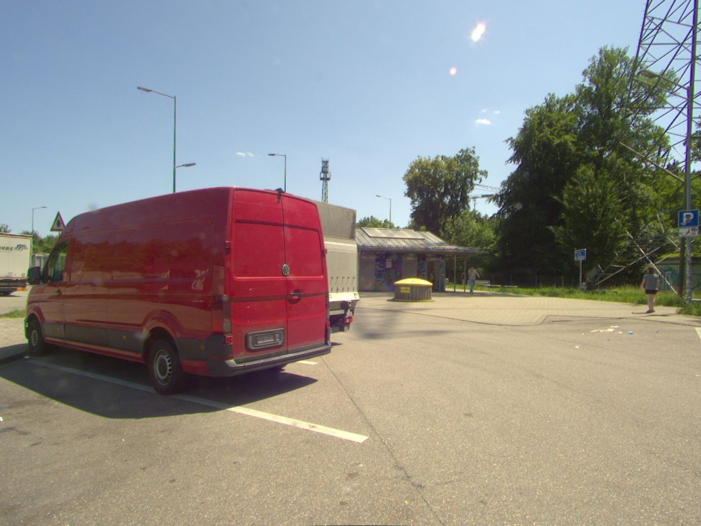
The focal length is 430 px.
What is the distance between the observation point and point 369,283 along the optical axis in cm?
2918

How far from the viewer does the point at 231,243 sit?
16.2 feet

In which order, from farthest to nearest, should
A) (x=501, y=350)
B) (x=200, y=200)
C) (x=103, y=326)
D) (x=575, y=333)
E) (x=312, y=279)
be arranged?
1. (x=575, y=333)
2. (x=501, y=350)
3. (x=103, y=326)
4. (x=312, y=279)
5. (x=200, y=200)

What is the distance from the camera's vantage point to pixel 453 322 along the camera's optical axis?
13.6 meters

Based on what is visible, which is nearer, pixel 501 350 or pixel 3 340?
pixel 501 350

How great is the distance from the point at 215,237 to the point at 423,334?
710cm

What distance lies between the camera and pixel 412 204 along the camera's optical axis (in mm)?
68346

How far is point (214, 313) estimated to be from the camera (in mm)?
4906

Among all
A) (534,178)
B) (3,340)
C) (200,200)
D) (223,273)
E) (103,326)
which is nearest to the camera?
(223,273)

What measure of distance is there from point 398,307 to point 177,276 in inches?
548

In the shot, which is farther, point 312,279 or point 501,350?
point 501,350

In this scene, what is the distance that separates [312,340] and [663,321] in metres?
13.1

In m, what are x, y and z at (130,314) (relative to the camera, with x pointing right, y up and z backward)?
(-3.00, -0.67, -5.92)

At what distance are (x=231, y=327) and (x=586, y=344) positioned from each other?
7894 mm

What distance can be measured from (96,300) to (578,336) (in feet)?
33.3

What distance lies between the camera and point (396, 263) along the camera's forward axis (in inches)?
1168

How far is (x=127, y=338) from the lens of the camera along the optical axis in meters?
5.97

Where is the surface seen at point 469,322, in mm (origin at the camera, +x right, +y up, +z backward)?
(3794, -1823, -13553)

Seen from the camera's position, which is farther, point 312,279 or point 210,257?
point 312,279

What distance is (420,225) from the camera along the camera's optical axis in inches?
2513

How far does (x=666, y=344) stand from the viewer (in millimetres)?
9084

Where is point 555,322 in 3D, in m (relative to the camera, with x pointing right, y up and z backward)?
(6.50, -1.81, -13.51)

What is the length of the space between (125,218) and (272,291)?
2.72 meters
